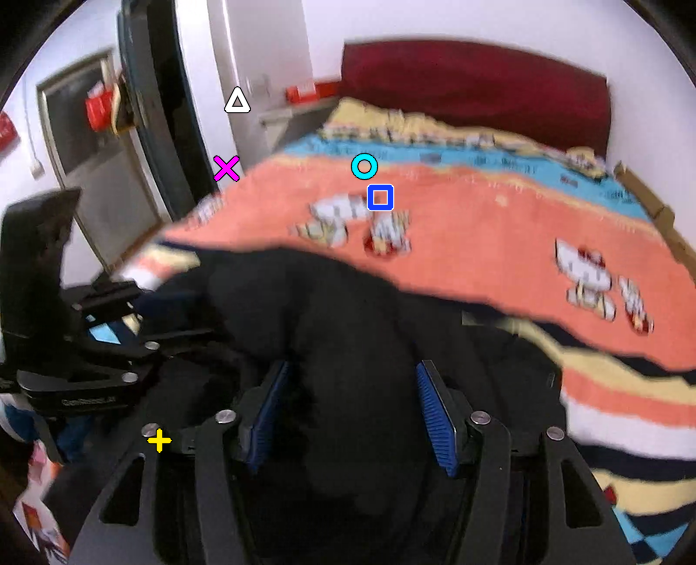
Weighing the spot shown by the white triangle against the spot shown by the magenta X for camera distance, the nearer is the spot shown by the white triangle.
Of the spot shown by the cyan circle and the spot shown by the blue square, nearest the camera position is the spot shown by the blue square.
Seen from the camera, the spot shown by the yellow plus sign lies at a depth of 5.4 centimetres.
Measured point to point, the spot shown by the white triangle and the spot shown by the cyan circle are 82.3 centimetres apart.
